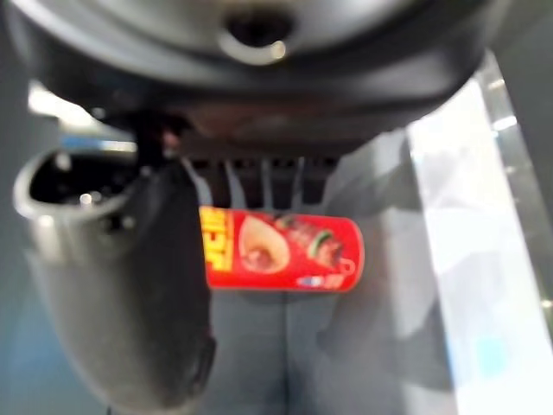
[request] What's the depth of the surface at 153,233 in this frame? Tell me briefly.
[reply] Roughly 0.061 meters.
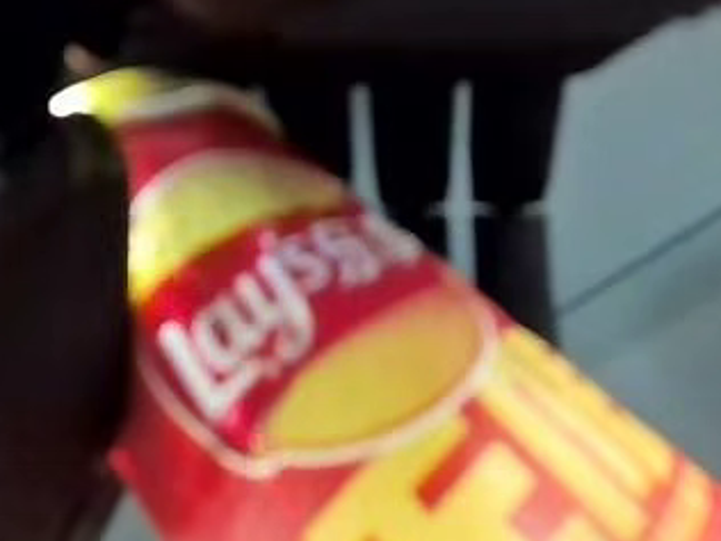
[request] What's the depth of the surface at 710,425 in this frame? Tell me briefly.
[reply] Roughly 0.324 meters.
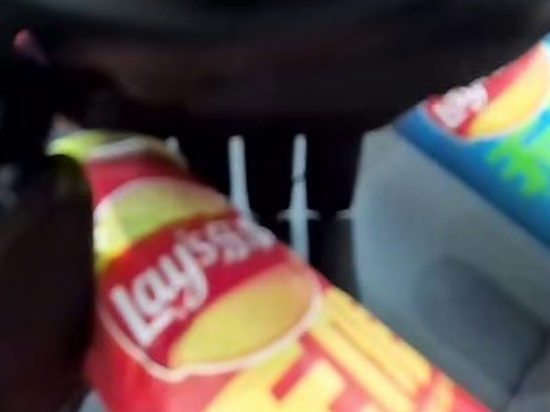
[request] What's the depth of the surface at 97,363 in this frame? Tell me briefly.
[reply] Roughly 0.074 meters.
